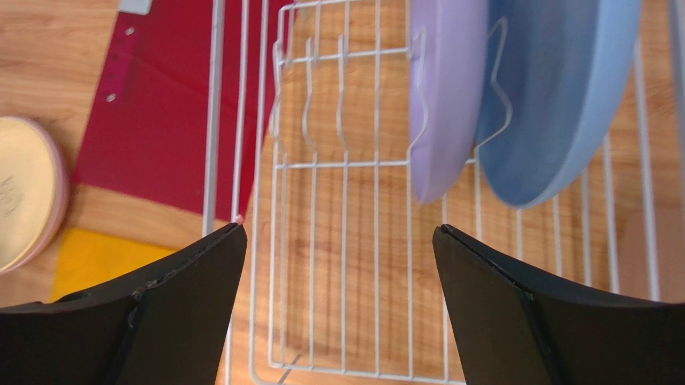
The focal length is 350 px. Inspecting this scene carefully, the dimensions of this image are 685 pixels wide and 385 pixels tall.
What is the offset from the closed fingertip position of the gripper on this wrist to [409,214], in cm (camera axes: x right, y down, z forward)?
(6.9, 0.5, 18.2)

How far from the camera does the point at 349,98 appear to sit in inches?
14.19

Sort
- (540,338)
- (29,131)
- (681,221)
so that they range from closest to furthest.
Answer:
1. (540,338)
2. (681,221)
3. (29,131)

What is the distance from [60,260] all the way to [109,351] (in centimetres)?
47.7

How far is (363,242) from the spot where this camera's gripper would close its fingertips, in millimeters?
196

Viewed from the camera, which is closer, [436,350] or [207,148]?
[436,350]

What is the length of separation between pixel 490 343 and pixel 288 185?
0.962 ft

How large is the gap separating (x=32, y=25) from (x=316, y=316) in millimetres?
561

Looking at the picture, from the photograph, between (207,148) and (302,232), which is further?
(207,148)

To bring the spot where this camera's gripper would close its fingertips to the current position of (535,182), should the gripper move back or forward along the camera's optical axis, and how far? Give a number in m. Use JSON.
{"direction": "forward", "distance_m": 0.050}

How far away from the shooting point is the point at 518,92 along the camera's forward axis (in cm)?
24.5

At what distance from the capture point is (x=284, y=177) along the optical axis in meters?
0.366

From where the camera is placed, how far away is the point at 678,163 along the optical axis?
284 mm

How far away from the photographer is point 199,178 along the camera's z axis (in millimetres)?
391

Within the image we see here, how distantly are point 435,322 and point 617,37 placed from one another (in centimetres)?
25.9

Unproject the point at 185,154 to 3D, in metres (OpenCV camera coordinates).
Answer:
(-0.177, -0.042, 0.398)

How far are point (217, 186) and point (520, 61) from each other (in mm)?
312

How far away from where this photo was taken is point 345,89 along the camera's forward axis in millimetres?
363

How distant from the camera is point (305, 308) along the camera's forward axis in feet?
1.142

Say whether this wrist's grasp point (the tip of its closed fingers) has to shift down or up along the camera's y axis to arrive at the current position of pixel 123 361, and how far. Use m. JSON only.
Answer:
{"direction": "down", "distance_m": 0.017}

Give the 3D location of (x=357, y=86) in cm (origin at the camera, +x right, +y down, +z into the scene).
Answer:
(2.0, -10.9, 35.9)

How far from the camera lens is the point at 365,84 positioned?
0.357 metres

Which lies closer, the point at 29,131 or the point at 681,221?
the point at 681,221

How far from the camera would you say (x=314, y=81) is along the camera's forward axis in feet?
1.221

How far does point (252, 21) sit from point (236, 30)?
2.2cm

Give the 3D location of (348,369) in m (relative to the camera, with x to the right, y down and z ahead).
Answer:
(0.010, 0.172, 0.331)

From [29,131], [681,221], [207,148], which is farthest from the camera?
[29,131]
